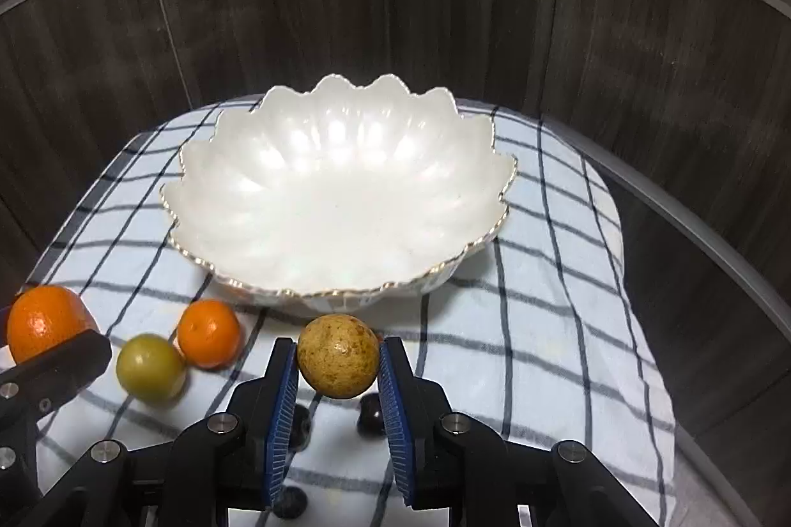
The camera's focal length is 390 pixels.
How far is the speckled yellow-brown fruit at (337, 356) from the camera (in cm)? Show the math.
True size ≈ 2.5 cm
Edge pixels: (337, 314), (337, 398)
Size in the image = 398 - 314 = 84 px
Depth = focal length * true size / size in the image = 390 * 2.5 / 84 = 11.6 cm
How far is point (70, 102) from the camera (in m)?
0.506
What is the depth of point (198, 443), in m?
0.071
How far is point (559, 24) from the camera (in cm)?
43.0
